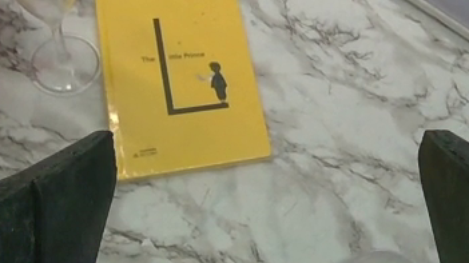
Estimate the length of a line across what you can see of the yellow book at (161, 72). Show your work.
Real size ≈ 14.8 cm
Endpoints: (104, 82), (250, 59)
Apparent size = √((250 - 104)² + (82 - 59)²) = 148 px
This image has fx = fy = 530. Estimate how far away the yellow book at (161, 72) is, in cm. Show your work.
Depth = focal length · real size / apparent size = 530 · 14.8 / 148 = 53.0 cm
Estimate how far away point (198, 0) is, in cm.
57.2
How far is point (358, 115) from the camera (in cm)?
57.8
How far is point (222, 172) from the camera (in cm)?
51.1
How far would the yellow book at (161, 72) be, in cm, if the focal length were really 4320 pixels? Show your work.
Depth = focal length · real size / apparent size = 4320 · 14.8 / 148 = 432.0 cm
